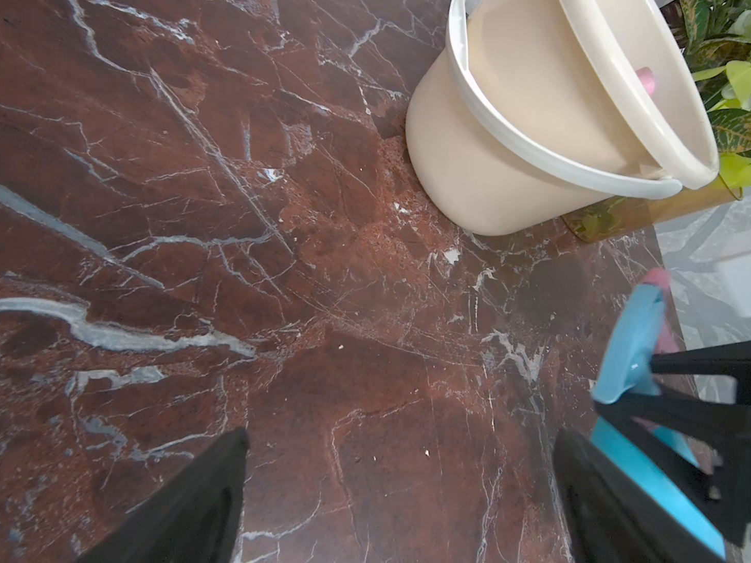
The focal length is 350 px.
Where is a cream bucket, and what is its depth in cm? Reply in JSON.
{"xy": [538, 133], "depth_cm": 22.5}
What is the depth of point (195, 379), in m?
0.185
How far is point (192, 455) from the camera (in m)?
0.175
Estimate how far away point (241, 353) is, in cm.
20.1
